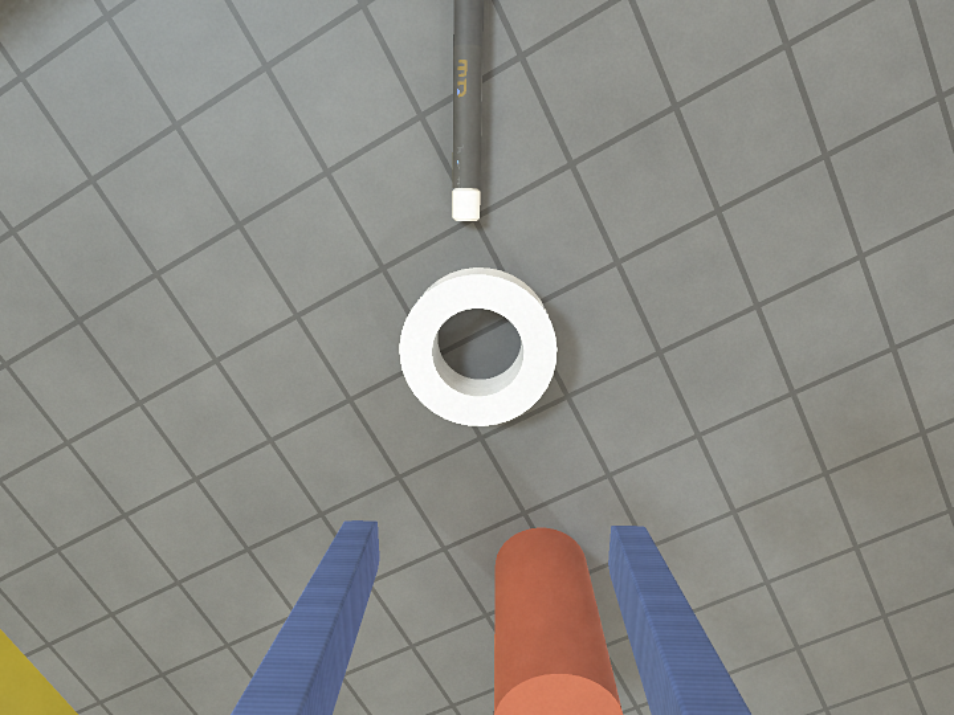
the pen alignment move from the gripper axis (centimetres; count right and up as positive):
-1.0, 8.8
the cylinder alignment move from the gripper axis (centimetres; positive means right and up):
1.8, -7.4
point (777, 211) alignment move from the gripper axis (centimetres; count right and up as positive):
9.8, 5.6
